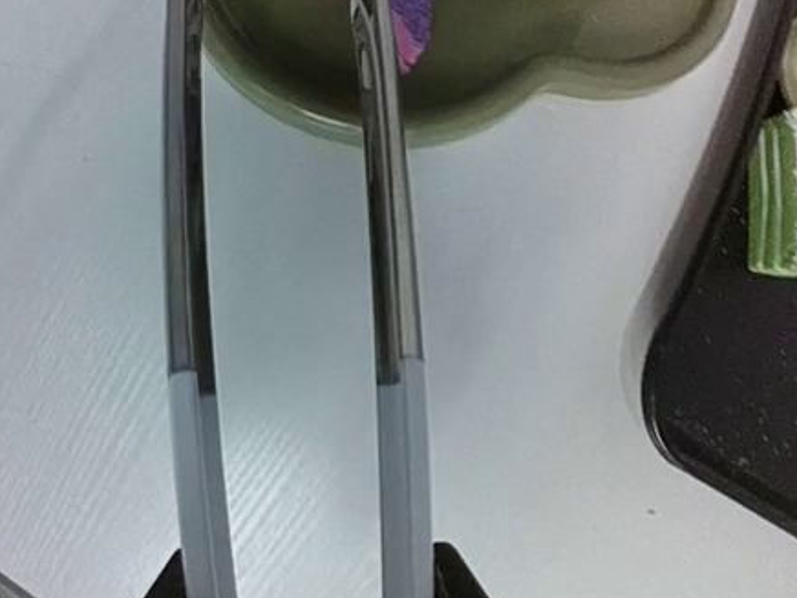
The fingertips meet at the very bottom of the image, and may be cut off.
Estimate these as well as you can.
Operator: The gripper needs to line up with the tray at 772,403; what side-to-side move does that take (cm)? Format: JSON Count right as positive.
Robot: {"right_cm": 20.6}
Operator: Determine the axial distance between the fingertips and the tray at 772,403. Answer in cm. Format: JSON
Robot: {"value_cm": 11.2}
